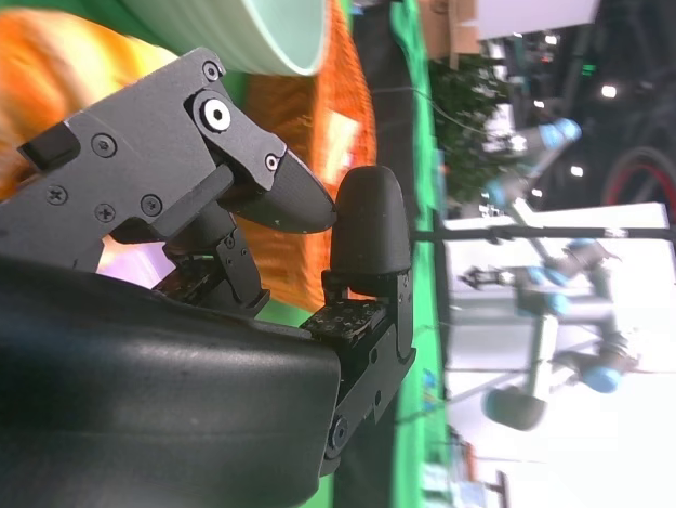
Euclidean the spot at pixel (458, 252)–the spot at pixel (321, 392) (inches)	73.8
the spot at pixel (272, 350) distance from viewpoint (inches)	3.5
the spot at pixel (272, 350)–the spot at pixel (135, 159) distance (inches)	2.0
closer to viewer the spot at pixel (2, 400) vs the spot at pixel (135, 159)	spot at pixel (2, 400)
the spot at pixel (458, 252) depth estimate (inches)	74.5
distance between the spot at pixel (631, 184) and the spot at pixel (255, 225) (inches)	209.5
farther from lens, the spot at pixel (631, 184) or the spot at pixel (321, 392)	spot at pixel (631, 184)
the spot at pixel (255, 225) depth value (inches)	12.1
